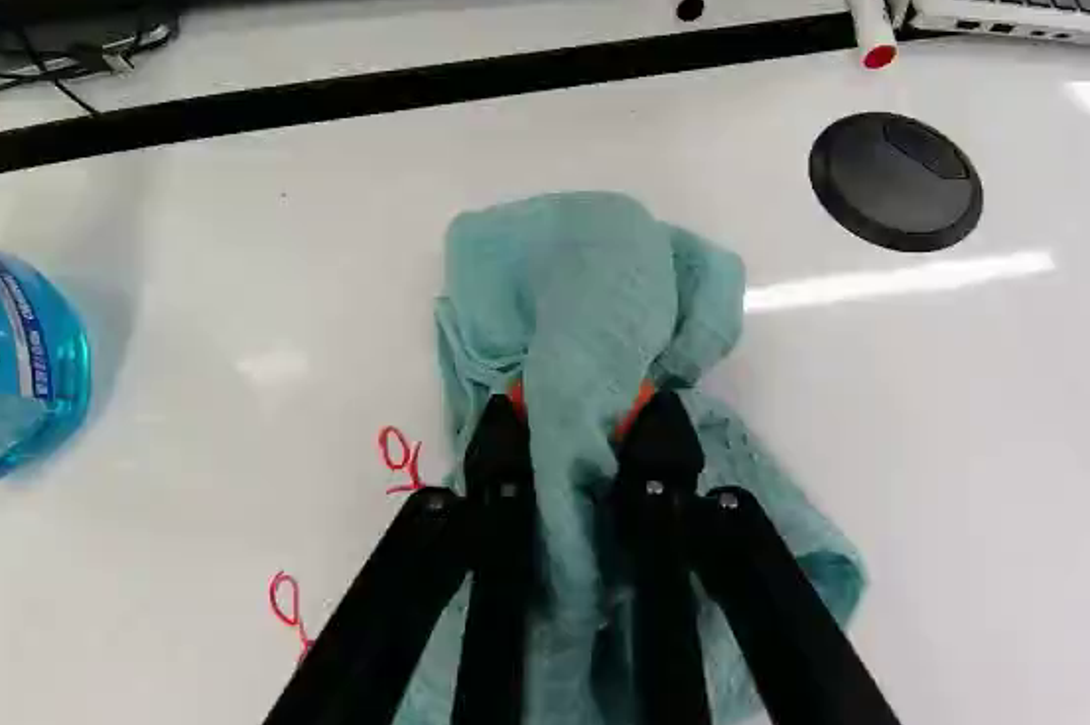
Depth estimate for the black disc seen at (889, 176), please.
25.1cm.

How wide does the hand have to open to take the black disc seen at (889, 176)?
9.2cm.

